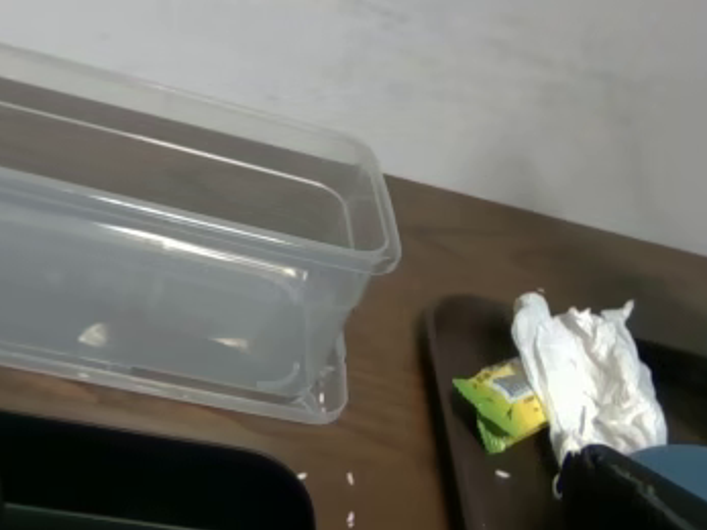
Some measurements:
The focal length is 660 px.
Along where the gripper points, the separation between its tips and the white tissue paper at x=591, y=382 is 0.22 metres.
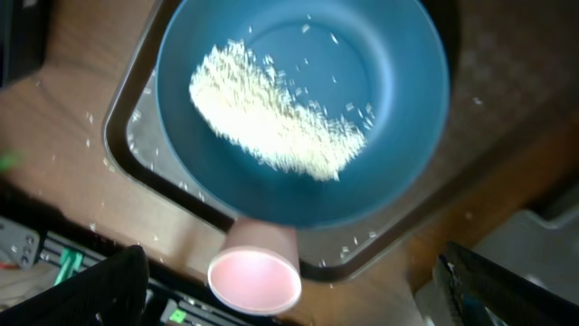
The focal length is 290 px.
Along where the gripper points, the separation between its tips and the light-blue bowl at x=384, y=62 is 0.16 metres.
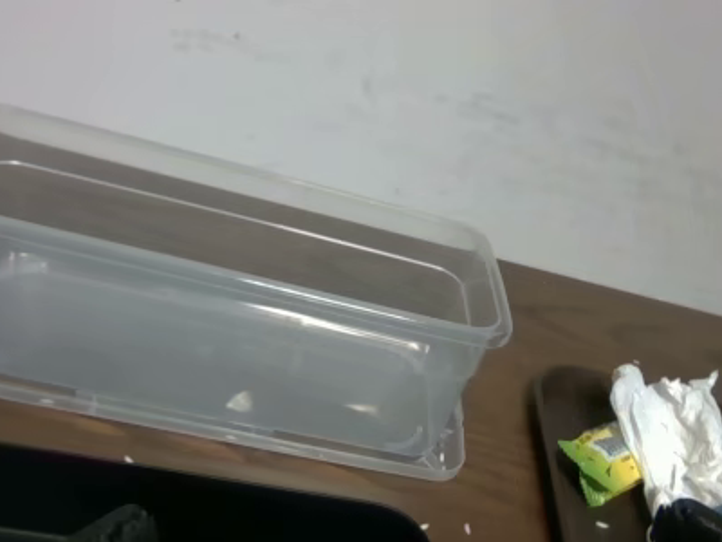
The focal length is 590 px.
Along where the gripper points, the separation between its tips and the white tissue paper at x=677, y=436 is 0.22 metres.
